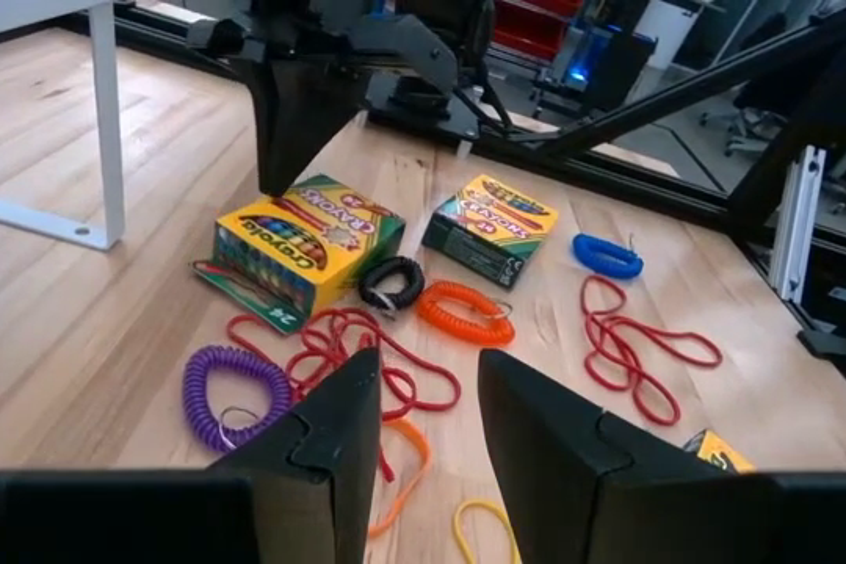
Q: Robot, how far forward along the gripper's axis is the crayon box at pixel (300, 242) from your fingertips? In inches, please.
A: Roughly 6.8 in
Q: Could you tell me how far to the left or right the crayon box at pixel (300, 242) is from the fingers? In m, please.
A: Left: 0.058 m
